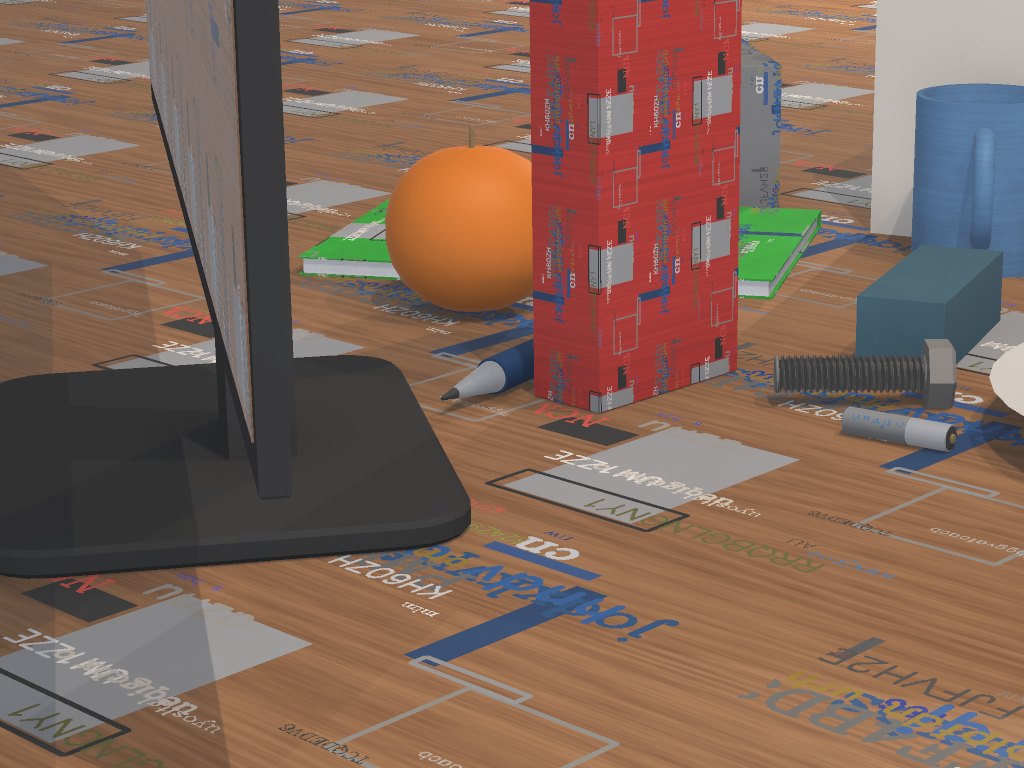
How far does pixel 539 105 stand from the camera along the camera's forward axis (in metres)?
0.92

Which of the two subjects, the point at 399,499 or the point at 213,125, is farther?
the point at 399,499

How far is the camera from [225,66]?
573 mm

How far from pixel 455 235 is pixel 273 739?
0.44m

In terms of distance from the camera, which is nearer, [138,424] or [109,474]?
[109,474]

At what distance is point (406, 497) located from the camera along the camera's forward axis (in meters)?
0.81

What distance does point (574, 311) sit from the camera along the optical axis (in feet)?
3.07

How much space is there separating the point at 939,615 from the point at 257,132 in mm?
298

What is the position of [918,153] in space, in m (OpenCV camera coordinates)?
(0.201, -0.114, 1.158)

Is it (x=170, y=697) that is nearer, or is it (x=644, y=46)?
(x=170, y=697)

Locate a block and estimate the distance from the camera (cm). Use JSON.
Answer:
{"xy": [931, 302], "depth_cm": 97.2}

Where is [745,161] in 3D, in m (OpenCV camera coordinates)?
(0.130, -0.124, 1.301)

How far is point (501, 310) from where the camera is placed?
3.610 feet

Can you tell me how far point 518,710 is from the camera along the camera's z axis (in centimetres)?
66.2

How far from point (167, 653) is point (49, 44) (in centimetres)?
138.2

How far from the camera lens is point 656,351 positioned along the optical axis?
0.95m

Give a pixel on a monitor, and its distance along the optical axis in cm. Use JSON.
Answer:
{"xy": [170, 427], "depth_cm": 89.5}

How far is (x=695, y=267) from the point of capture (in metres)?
0.96

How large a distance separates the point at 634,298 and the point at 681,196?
0.05m
